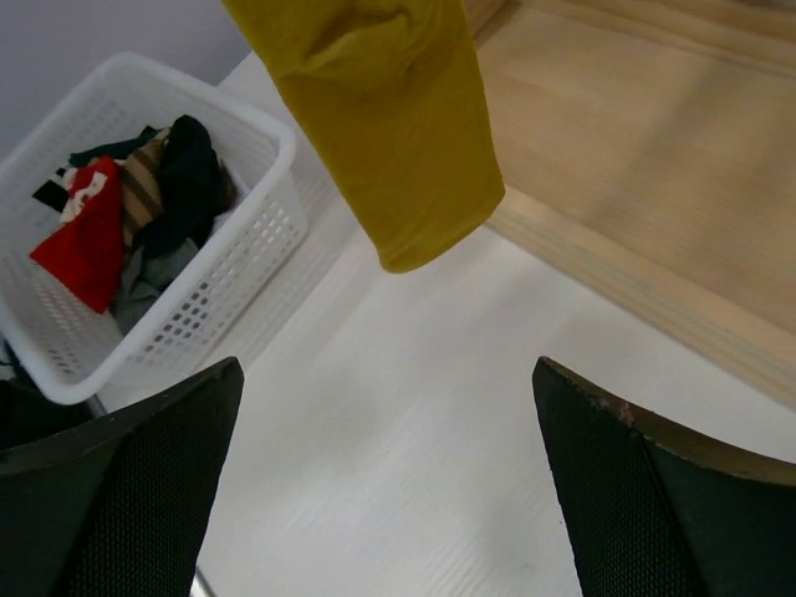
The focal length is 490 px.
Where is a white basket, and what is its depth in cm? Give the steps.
Pixel: (72, 348)
Endpoints: (22, 363), (233, 100)
Size in pixels = sqrt((233 - 22)**2 + (363 - 100)**2) = 337 px
Real size ~ 26.6 cm
Distance from the camera = focal length * real size / size in pixels = 490 * 26.6 / 337 = 38.7 cm
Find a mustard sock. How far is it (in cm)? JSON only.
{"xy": [377, 77], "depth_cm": 17.5}
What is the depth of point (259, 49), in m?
0.148
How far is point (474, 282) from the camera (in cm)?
38.0
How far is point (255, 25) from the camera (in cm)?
14.2
